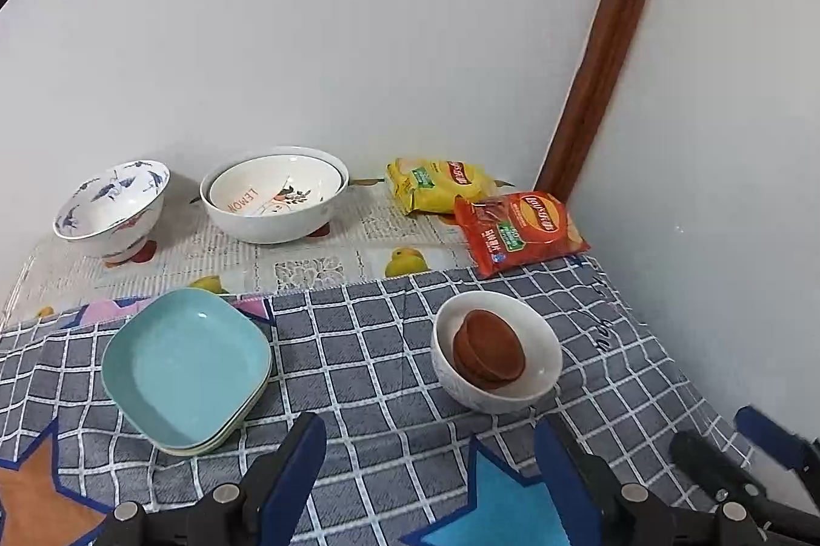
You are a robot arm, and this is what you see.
### What would you say the width of the white bowl at x=539, y=341 is? Report lengths in centimeters.
around 12.1 centimetres

### Who's closer to the camera, the white bowl at x=539, y=341 or the shallow dish at x=182, y=371?
the shallow dish

